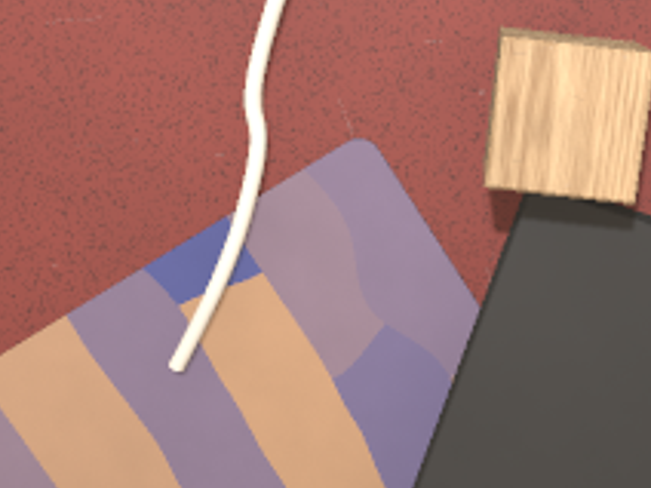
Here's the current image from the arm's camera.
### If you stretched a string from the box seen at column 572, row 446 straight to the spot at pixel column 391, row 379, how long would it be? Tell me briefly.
8.2 cm or so.

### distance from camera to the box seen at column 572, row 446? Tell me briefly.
42.2 cm from the camera.

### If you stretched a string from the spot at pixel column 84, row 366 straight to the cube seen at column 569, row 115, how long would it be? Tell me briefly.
Just about 24.1 cm.

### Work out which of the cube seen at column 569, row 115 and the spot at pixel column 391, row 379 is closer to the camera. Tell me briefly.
Closer: the cube seen at column 569, row 115

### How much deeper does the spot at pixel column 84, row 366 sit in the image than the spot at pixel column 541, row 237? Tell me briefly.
Looks like 6.6 cm.

